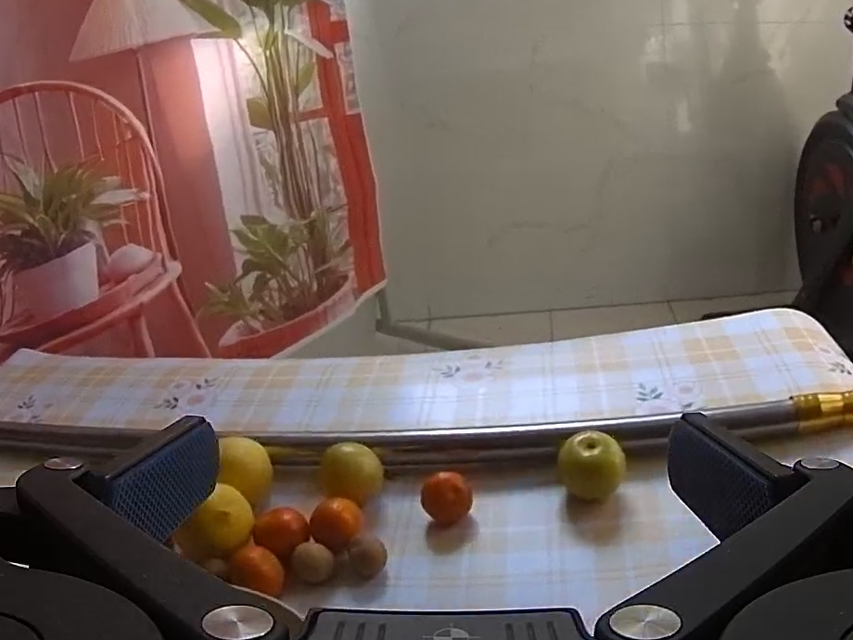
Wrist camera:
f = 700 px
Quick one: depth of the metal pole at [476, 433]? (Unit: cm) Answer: 49.9 centimeters
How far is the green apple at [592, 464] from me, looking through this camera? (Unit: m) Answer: 0.438 meters
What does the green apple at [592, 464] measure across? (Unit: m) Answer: 0.048 meters
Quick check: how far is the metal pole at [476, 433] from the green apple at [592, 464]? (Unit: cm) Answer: 9.6 centimeters
